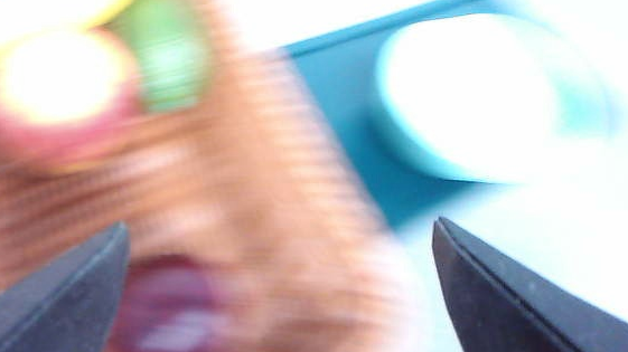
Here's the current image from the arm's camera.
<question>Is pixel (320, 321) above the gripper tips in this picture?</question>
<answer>No.</answer>
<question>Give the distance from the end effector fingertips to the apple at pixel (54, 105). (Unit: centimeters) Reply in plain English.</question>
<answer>Estimated at 17.4 centimetres.</answer>
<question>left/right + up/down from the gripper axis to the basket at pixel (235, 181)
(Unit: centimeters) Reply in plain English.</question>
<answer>Move the gripper 3.0 centimetres left and 7.6 centimetres down.</answer>
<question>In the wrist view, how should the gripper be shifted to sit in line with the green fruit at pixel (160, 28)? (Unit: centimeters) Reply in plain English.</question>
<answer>Translate 7.4 centimetres left and 1.2 centimetres up.</answer>
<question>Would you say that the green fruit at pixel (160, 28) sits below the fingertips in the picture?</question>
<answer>No.</answer>
